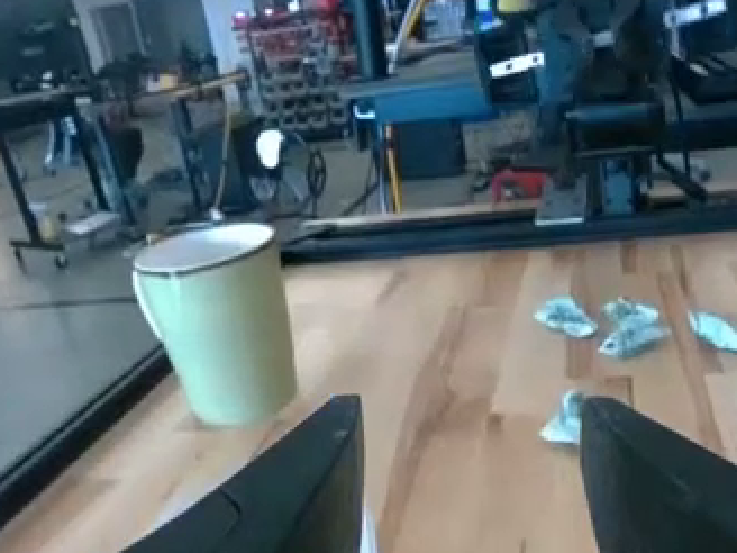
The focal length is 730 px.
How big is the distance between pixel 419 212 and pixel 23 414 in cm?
191.0

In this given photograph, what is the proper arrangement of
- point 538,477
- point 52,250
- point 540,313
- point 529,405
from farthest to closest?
point 52,250, point 540,313, point 529,405, point 538,477

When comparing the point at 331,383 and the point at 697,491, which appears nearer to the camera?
the point at 697,491

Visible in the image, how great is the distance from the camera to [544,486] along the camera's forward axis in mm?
307

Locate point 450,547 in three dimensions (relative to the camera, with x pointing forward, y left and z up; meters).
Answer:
(0.288, -0.033, -0.109)

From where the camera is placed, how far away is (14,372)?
95.91 inches

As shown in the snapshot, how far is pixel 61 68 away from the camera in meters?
3.56

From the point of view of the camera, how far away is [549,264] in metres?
0.50

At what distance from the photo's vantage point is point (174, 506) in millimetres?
352

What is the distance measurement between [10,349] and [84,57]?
5.379 feet

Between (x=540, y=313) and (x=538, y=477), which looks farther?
(x=540, y=313)

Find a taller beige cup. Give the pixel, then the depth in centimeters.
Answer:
(225, 324), 39.6 centimeters

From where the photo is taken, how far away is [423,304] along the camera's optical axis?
0.48m

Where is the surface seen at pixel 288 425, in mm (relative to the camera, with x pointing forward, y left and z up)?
(393, 42, -81)

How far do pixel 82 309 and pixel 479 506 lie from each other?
2766mm

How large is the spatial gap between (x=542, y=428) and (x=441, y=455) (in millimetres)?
50

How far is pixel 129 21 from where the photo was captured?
3.71 meters

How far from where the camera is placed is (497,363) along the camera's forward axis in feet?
1.32
